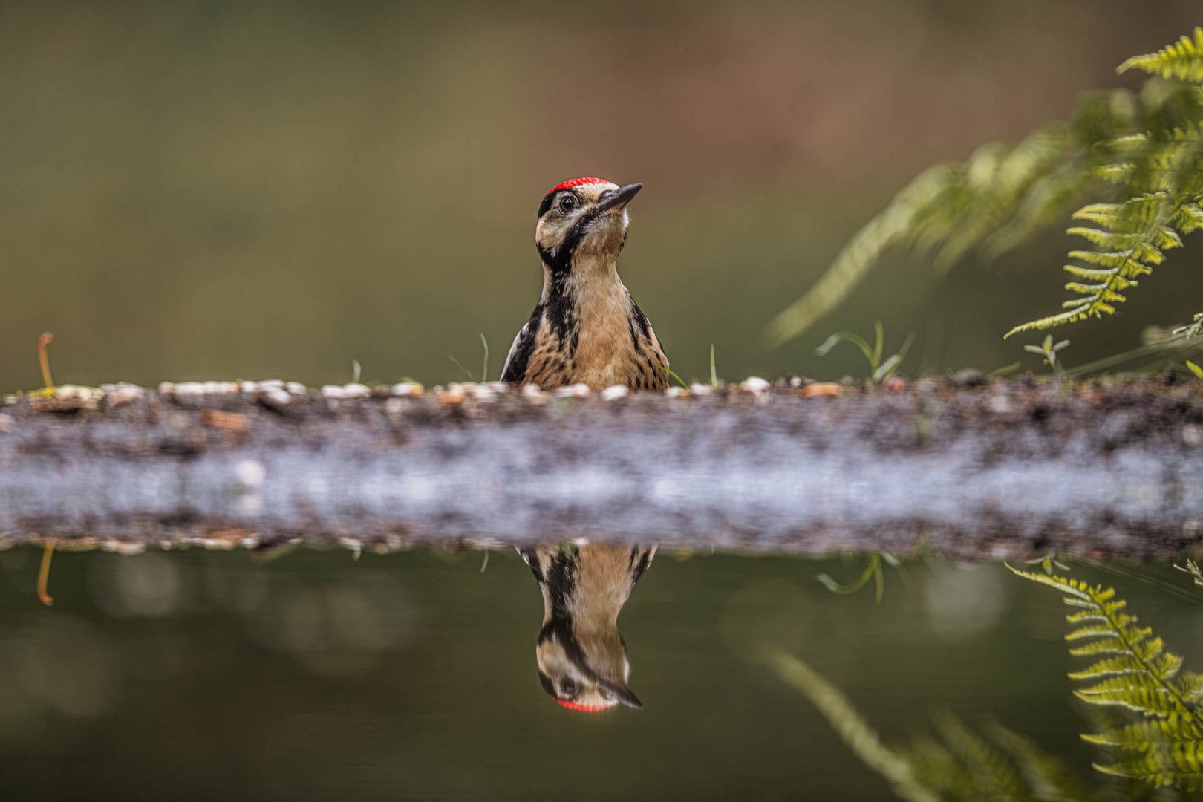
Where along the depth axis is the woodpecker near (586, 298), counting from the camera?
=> That's 93.6cm.
